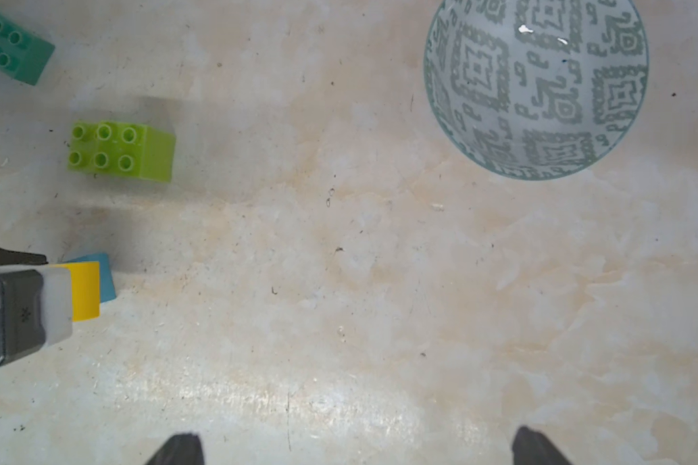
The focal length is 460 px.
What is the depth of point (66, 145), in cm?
31.9
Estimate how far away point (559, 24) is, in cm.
26.4
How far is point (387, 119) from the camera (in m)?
0.30
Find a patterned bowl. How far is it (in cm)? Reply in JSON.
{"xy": [537, 39], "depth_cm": 27.2}
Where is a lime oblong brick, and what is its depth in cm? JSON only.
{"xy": [118, 149], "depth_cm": 28.5}
